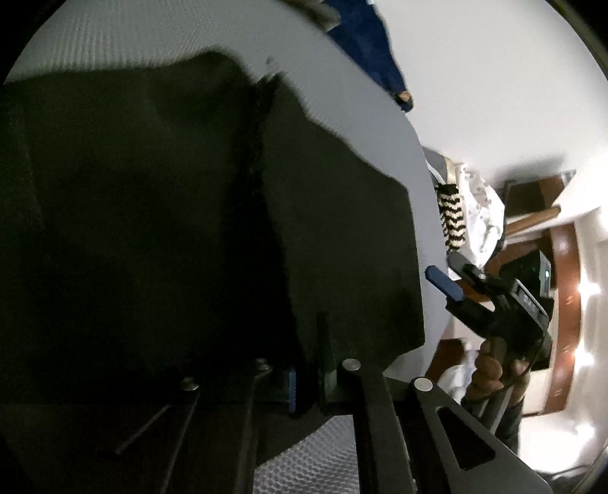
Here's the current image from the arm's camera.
Looking through the camera, the black pants near (151, 227) are about 76 millimetres away.
The z-distance from the camera to the spot at pixel (328, 193) is 160 millimetres.
Relative to the camera, the spot at pixel (328, 347) sits at a depth of 90 millimetres.
In this photo, of the spot at pixel (181, 108) and the spot at pixel (257, 141), the one closer to the camera is the spot at pixel (181, 108).
As far as I can tell, the spot at pixel (209, 224) is 95 millimetres from the camera.
The depth at the spot at pixel (199, 122) is 93 millimetres.
As far as I can tell, the spot at pixel (307, 78) is 194 millimetres from the camera.
